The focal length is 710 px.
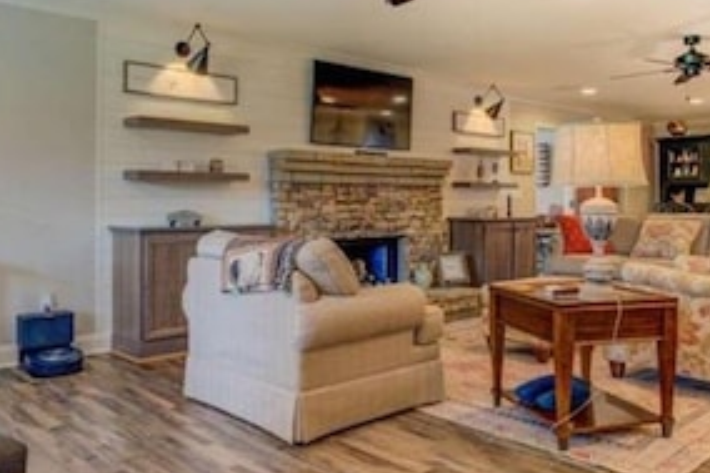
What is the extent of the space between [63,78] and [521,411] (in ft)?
12.5

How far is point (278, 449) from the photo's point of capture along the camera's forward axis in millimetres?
3368

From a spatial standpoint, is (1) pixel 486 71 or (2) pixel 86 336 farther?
(1) pixel 486 71

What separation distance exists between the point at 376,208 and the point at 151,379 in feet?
9.54

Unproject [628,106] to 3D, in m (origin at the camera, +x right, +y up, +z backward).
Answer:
(4.10, 1.97, -10.37)

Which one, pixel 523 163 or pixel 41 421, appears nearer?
pixel 41 421

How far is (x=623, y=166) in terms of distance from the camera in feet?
12.0

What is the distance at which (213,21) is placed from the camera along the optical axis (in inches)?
217

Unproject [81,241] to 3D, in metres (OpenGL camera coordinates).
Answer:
(-1.98, -0.01, -5.23)

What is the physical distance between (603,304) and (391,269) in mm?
3769

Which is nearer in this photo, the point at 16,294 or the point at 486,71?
the point at 16,294

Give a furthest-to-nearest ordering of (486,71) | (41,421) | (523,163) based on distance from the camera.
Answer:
(523,163) → (486,71) → (41,421)

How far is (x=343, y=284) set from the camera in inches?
138

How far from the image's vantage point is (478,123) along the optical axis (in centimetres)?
830

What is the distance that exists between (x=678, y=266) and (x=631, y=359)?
690 millimetres

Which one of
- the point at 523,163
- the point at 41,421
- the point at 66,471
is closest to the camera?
the point at 66,471

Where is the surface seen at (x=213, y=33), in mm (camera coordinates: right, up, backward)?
(-1170, 1702, -5797)

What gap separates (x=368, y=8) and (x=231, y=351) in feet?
8.86

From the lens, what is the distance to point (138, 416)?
12.7 feet

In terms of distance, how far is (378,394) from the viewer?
3.71 m

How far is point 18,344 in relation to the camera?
4843mm

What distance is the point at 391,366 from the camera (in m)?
3.78

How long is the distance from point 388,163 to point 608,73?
2767 mm
